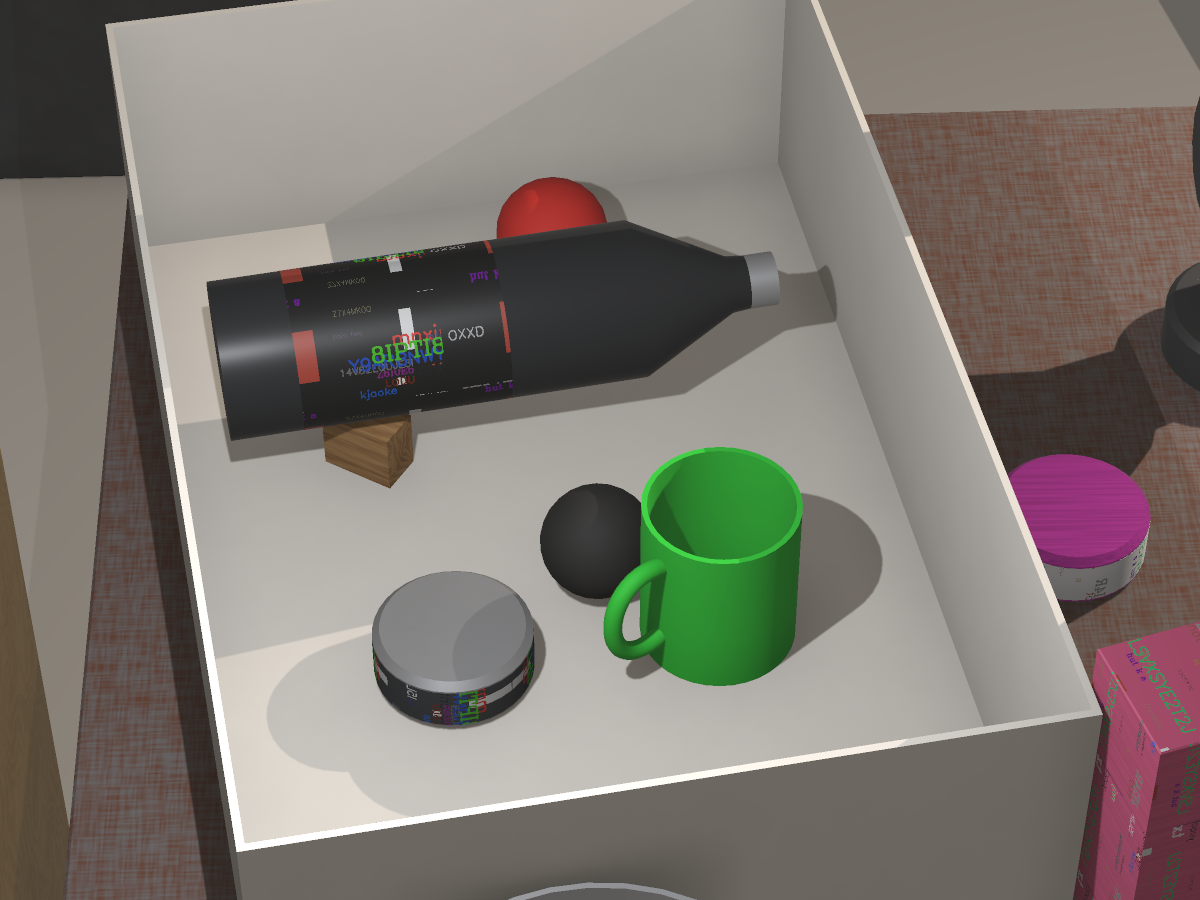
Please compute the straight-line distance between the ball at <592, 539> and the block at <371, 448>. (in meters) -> 0.16 metres.
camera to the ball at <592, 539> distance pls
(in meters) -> 1.79 metres.
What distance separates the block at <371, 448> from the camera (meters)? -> 1.87 metres.
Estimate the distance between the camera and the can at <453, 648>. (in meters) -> 1.76 metres.
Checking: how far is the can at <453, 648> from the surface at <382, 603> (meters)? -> 0.05 metres.
